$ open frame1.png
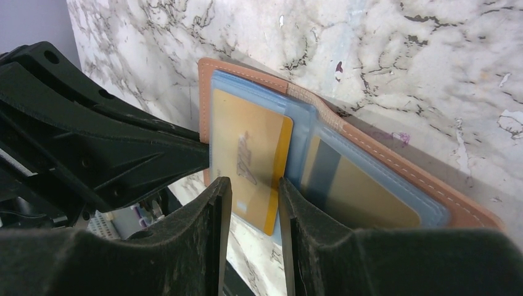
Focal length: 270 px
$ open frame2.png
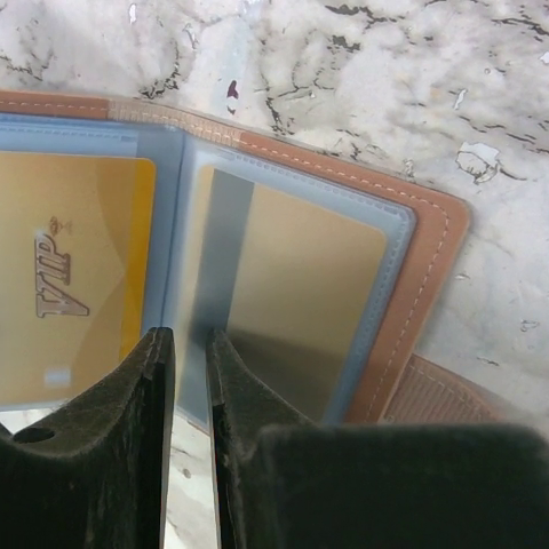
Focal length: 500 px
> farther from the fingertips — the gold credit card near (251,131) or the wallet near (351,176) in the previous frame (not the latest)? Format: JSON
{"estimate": "wallet"}
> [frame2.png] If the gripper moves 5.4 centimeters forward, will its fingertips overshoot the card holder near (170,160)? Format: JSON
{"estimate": true}
